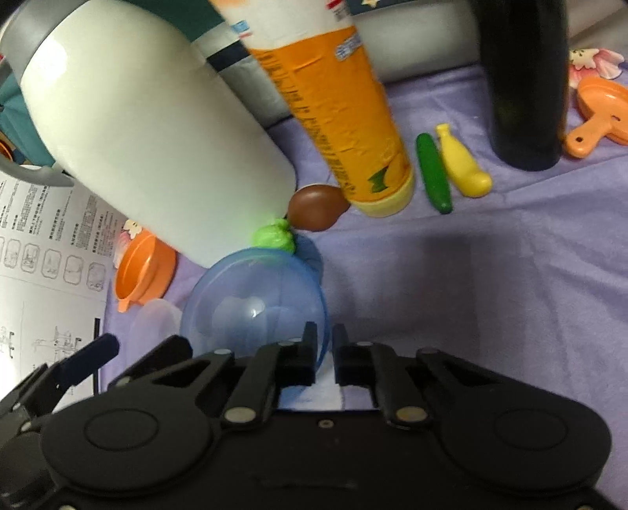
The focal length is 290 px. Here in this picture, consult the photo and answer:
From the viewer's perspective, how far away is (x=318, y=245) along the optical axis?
0.23 m

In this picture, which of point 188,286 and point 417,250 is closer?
point 417,250

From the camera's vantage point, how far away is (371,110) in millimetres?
139

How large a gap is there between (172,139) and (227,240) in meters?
0.10

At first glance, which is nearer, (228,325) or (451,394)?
(451,394)

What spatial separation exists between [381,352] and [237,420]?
5.4 cm

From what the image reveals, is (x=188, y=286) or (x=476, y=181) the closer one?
(x=476, y=181)

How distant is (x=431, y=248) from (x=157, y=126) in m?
0.20

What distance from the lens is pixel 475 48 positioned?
0.626 ft

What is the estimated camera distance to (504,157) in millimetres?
182

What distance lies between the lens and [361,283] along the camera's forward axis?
0.20 m

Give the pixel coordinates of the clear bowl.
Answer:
[155,322]

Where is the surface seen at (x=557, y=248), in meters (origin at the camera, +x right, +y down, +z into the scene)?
(0.148, -0.007, 0.142)

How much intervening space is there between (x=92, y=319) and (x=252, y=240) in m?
0.32

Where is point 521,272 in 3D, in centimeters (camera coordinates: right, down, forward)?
(12.0, 0.8, 15.0)

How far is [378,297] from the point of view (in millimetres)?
187

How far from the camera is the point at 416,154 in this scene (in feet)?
0.72

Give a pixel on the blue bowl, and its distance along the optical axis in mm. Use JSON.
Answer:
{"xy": [251, 306], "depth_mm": 184}

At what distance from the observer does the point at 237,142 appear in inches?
7.98
